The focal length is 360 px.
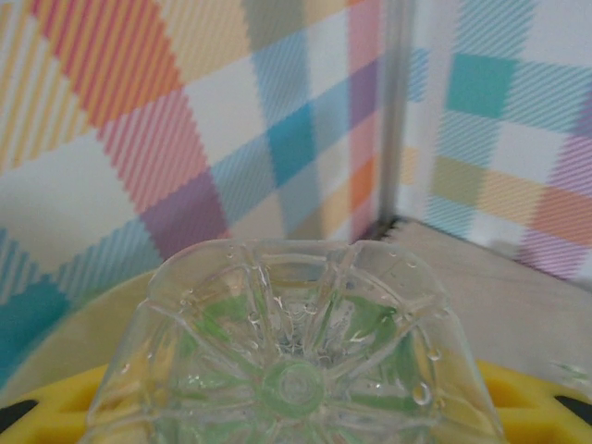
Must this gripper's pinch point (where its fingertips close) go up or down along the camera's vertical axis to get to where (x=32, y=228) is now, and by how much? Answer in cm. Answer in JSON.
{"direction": "up", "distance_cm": 3.1}

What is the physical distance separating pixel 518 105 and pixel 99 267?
22.38 inches

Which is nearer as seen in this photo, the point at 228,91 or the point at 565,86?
the point at 228,91

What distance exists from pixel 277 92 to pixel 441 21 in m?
0.289

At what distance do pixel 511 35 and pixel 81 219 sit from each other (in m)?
0.548

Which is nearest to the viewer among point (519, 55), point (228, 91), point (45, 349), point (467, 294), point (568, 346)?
point (45, 349)

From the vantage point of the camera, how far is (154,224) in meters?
0.347

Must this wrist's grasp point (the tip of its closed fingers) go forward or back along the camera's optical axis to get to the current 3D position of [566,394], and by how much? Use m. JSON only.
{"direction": "back", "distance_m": 0.028}

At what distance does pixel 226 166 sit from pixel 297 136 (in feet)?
0.401

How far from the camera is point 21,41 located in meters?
0.219

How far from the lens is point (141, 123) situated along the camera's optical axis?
11.76 inches

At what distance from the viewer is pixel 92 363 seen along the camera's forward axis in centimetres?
29.3

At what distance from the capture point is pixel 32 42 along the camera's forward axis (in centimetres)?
22.3

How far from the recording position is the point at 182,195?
1.183 feet

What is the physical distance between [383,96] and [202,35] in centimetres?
37.7

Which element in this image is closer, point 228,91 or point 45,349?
point 45,349

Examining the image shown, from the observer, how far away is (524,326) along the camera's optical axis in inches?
22.08

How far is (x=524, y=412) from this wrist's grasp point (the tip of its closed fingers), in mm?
51

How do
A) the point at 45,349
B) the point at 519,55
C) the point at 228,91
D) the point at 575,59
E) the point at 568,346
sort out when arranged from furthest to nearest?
the point at 568,346
the point at 519,55
the point at 575,59
the point at 228,91
the point at 45,349

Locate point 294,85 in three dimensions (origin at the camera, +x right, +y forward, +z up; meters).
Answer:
(0.005, 0.428, 0.163)

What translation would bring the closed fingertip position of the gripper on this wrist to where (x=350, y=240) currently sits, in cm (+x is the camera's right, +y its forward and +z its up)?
(12.0, 64.5, 0.1)

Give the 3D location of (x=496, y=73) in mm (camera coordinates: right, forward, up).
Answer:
(289, 506, 211)

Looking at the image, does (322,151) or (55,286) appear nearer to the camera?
(55,286)

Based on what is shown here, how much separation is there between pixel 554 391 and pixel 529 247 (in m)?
0.673

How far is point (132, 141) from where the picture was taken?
0.298m

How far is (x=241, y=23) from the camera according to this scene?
1.105 feet

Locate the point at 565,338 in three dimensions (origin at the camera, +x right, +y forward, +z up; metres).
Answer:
(0.414, 0.541, -0.173)
